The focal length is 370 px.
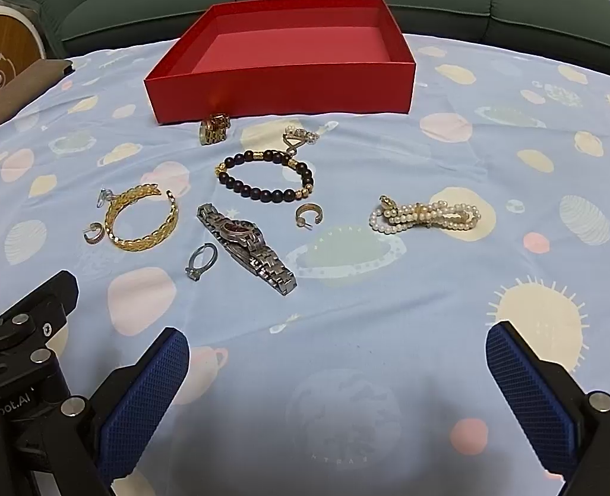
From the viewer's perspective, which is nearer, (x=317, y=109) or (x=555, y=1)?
(x=317, y=109)

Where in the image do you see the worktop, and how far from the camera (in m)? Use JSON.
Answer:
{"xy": [571, 190], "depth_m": 0.231}

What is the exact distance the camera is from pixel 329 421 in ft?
0.519

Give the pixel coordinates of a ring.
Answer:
(202, 261)

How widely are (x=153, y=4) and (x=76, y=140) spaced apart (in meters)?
0.836

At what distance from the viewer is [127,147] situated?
0.305m

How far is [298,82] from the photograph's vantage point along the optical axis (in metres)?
0.280

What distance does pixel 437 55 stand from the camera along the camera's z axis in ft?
1.231

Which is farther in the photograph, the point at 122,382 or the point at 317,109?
the point at 317,109

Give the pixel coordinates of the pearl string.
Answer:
[426, 214]

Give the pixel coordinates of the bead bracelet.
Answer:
(265, 174)

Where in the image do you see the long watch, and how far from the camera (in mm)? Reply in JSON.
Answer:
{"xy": [247, 247], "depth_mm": 220}

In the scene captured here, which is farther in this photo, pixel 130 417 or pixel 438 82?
pixel 438 82

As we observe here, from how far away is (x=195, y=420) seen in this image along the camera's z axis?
162 millimetres

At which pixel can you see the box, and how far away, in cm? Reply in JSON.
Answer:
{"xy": [280, 71], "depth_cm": 27.2}

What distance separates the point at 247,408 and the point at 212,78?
0.830 feet

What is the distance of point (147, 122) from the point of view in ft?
1.079

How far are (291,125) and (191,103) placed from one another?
0.317 feet

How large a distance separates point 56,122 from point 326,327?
0.409 m

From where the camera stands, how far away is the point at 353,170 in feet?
0.851

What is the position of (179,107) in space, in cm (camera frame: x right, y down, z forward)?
(-11.7, -12.6, 30.3)

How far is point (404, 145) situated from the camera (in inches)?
10.73

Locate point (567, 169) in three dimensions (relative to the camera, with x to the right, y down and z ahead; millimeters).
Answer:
(221, -62, 246)
